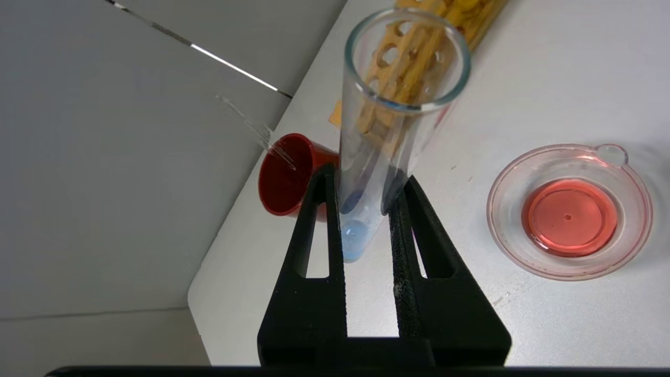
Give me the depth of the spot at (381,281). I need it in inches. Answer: 13.2
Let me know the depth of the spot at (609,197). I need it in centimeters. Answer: 23.3
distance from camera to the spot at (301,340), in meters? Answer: 0.068
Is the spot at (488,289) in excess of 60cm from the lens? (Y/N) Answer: N
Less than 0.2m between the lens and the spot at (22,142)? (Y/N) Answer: N
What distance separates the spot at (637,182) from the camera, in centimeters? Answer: 22.5
